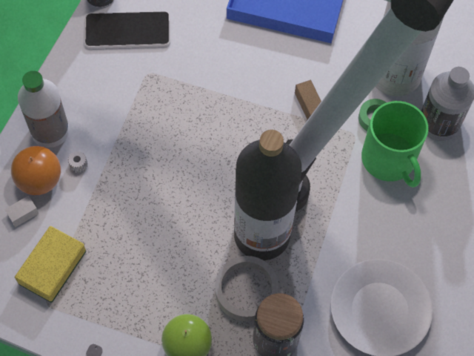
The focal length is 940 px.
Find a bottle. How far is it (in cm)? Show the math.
Position in the image: (448, 103)
Edge pixels: (427, 94), (467, 111)
Size in the image = √((467 - 427)² + (111 - 94)²) = 43 px
Actual size ≈ 6.7 cm
Depth = focal length · actual size / size in the image = 940 · 6.7 / 43 = 146.5 cm
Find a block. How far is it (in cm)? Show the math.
Position in the image: (21, 211)
Edge pixels: (9, 218), (33, 204)
Size in the image = √((33 - 9)² + (218 - 204)²) = 28 px
Actual size ≈ 4.1 cm
Depth = focal length · actual size / size in the image = 940 · 4.1 / 28 = 137.6 cm
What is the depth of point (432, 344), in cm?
138.1
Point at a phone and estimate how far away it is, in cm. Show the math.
Position in the image: (127, 30)
Edge pixels: (85, 31), (170, 28)
Size in the image = √((170 - 85)² + (31 - 28)²) = 85 px
Actual size ≈ 14.5 cm
Depth = focal length · actual size / size in the image = 940 · 14.5 / 85 = 160.4 cm
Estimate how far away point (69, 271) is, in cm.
140.4
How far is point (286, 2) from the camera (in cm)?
163.8
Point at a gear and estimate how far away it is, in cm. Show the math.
Position in the image: (79, 159)
Edge pixels: (74, 152), (81, 172)
Size in the image = √((81 - 74)² + (172 - 152)²) = 21 px
Actual size ≈ 3.4 cm
Depth = focal length · actual size / size in the image = 940 · 3.4 / 21 = 152.2 cm
